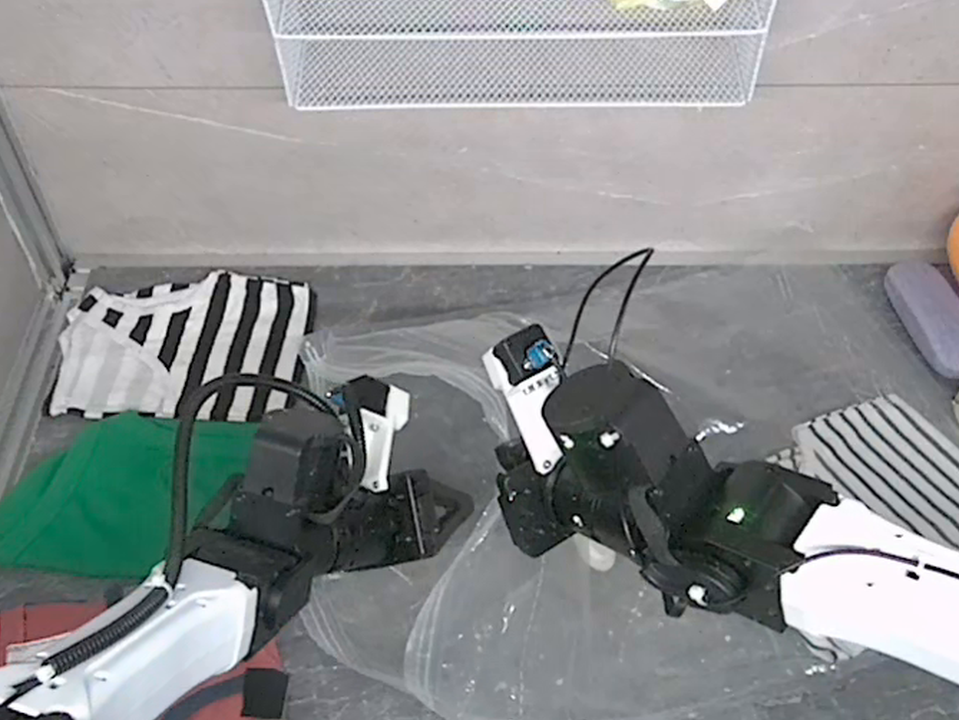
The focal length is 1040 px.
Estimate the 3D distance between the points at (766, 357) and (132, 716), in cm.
79.0
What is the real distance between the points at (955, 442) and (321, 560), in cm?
67.0
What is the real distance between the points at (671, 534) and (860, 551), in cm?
10.5
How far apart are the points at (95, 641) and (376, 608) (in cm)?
45.7
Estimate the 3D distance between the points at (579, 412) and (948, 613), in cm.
21.3
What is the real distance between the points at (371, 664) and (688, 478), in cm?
43.5
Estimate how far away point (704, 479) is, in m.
0.613
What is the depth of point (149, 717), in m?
0.545
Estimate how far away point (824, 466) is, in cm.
104.0
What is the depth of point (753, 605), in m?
0.564
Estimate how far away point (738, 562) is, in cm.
55.2
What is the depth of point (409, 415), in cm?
83.3
